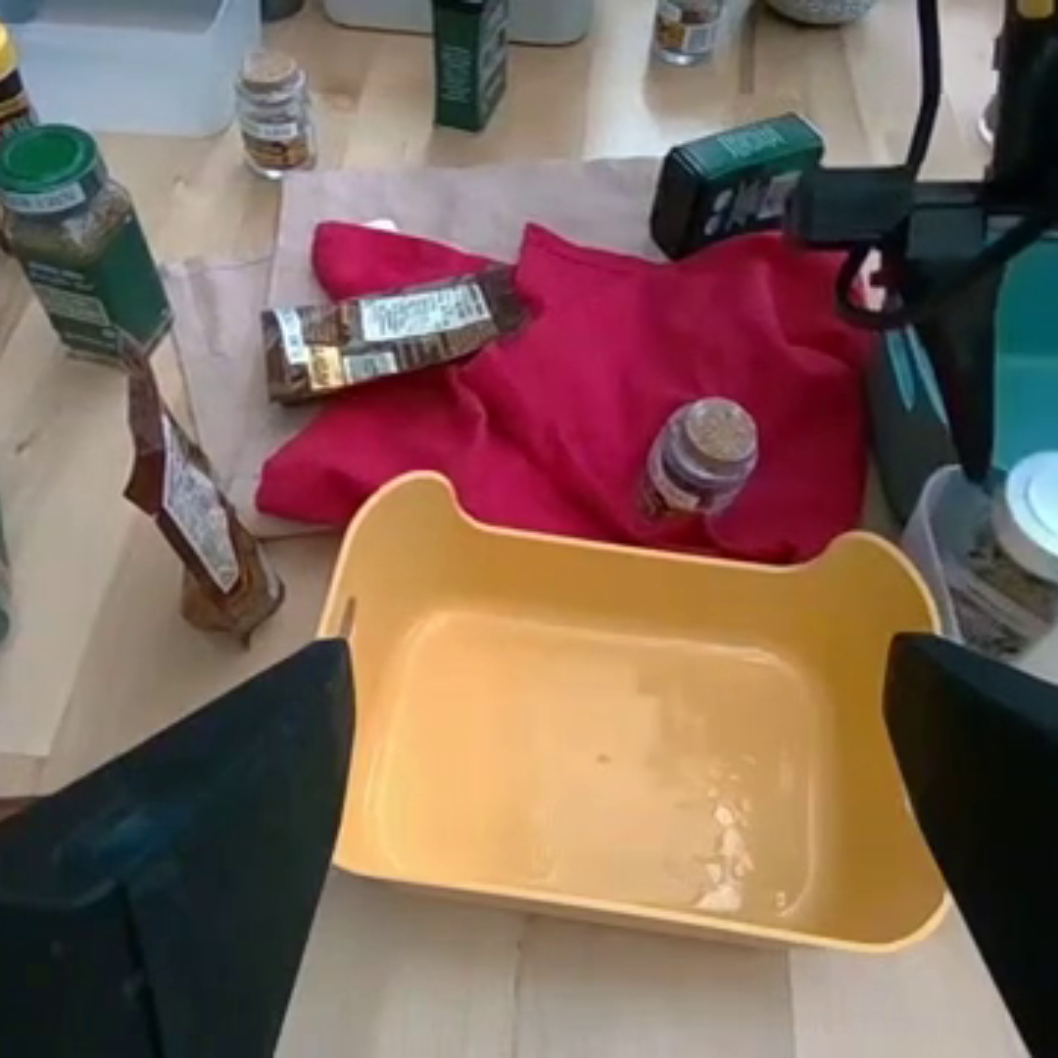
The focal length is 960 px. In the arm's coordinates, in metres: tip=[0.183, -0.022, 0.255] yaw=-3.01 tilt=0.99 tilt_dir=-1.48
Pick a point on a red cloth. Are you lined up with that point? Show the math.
Red cloth: at (553, 354)
Where the gripper would land if lowered vertically: (503, 1038)
Offset right in the image ≈ 0.018 m
Offset up in the image ≈ 0.286 m
Image right, in the arm's axes = (cos(yaw), sin(yaw)) = (cos(-3.01), sin(-3.01)) = (-0.991, -0.131)
Image up, in the arm's axes = (-sin(yaw), cos(yaw)) = (0.131, -0.991)
Move = offset right × image right + offset up × image up = 0.018 × (-0.991, -0.131) + 0.286 × (0.131, -0.991) = (0.020, -0.286) m
Goal = tip + move = (0.183, -0.022) + (0.020, -0.286) = (0.203, -0.308) m
Length of the move = √(0.020² + (-0.286)²) = 0.287 m
Lined up (within 0.02 m)? 0.287 ≥ 0.02, so no
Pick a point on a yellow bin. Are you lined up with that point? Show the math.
Yellow bin: at (609, 736)
Where the gripper would land if lowered vertically: (503, 1038)
Offset right in the image ≈ 0.040 m
Offset up in the image ≈ 0.107 m
Image right, in the arm's axes = (cos(yaw), sin(yaw)) = (cos(-3.01), sin(-3.01)) = (-0.991, -0.131)
Image up, in the arm's axes = (-sin(yaw), cos(yaw)) = (0.131, -0.991)
Move = offset right × image right + offset up × image up = 0.040 × (-0.991, -0.131) + 0.107 × (0.131, -0.991) = (-0.026, -0.111) m
Goal = tip + move = (0.183, -0.022) + (-0.026, -0.111) = (0.157, -0.133) m
Length of the move = √((-0.026)² + (-0.111)²) = 0.114 m
Lined up (within 0.02 m)? 0.114 ≥ 0.02, so no
